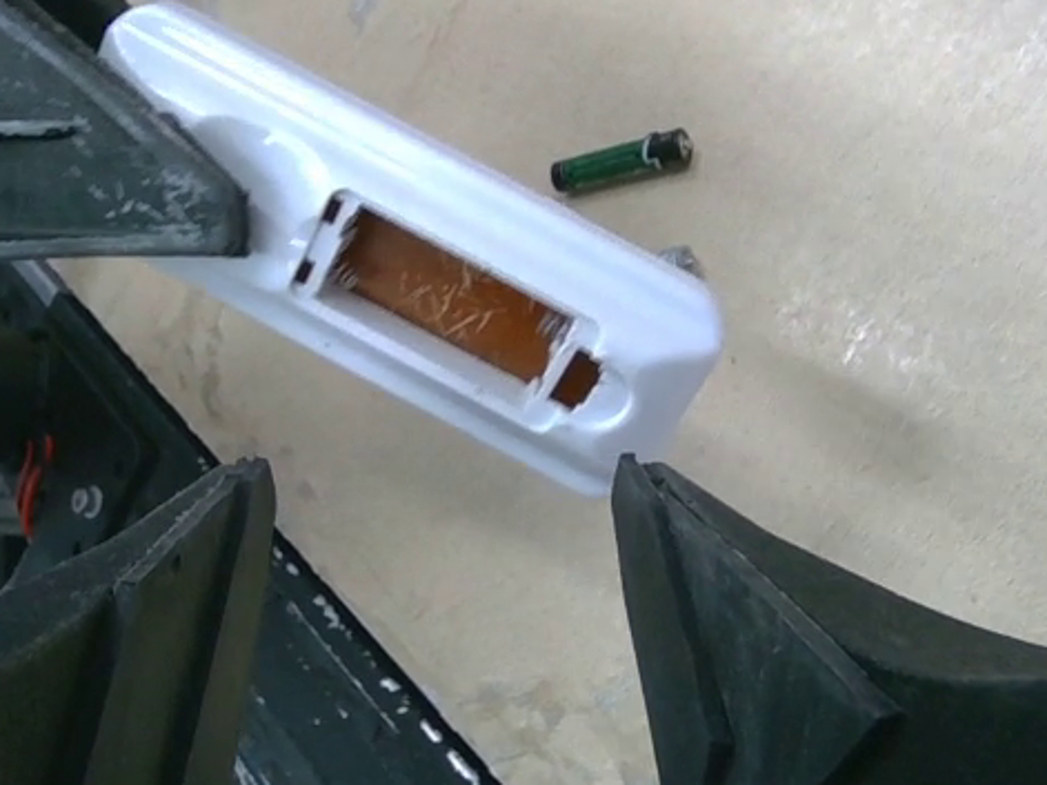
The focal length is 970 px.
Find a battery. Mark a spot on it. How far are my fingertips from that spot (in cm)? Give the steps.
Where the fingertips would meet: at (443, 469), depth ≈ 14.8 cm
Battery: at (650, 156), depth ≈ 27.5 cm
Forward = object depth − fingertip depth = 27.5 − 14.8 = 12.7 cm
Right of the fingertips ≈ 5.7 cm
Down from the fingertips ≈ -6.6 cm
Distance = √(forward² + right² + down²) = √(12.7² + 5.7² + (-6.6)²) = 15.4 cm
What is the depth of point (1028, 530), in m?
0.205
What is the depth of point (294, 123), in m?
0.176
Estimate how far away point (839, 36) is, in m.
0.257
